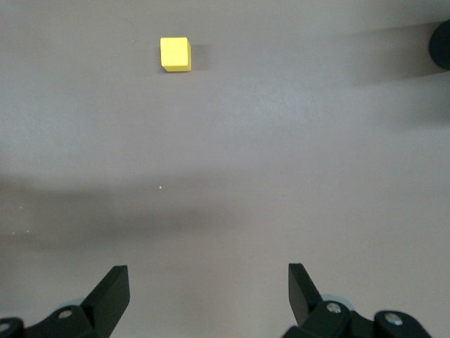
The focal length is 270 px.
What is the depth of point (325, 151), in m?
0.553
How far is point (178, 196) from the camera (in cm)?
57.2
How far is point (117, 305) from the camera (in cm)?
13.5
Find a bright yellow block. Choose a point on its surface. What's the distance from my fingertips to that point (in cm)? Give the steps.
Where the fingertips would meet: pixel (208, 269), depth ≈ 16.4 cm
Bright yellow block: pixel (176, 48), depth ≈ 48.4 cm
Forward = object depth − fingertip depth = 48.4 − 16.4 = 32.0 cm
Right of the fingertips ≈ -8.0 cm
Down from the fingertips ≈ -27.6 cm
Straight-line distance = √(forward² + right² + down²) = √(32.0² + (-8.0)² + (-27.6)²) = 43.0 cm
